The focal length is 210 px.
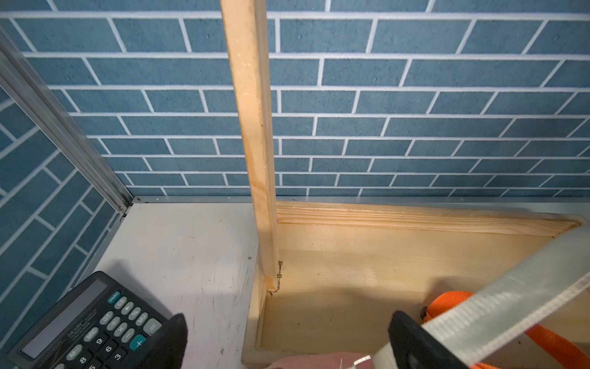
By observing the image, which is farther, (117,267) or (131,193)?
(131,193)

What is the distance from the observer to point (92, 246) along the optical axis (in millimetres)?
419

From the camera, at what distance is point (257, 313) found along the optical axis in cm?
26.8

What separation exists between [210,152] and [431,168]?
0.44 meters

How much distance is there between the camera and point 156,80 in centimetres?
31.2

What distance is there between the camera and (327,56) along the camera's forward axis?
286 millimetres

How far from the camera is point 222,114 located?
34.7 cm

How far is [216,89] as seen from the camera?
0.32 m

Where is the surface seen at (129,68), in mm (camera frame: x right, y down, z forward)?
(-231, -177, 302)

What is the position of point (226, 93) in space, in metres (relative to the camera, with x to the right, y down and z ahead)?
(-0.097, -0.151, 0.324)

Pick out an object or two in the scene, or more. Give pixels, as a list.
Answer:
- strap (511, 303)

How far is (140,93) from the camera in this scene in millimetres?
326

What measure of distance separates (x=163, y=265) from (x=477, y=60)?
56.1 cm

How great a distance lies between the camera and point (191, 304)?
31.9 cm

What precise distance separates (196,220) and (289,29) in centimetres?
34.6

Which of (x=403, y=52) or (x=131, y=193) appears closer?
(x=403, y=52)

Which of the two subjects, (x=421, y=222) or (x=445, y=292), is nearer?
(x=445, y=292)

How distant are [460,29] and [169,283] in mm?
536
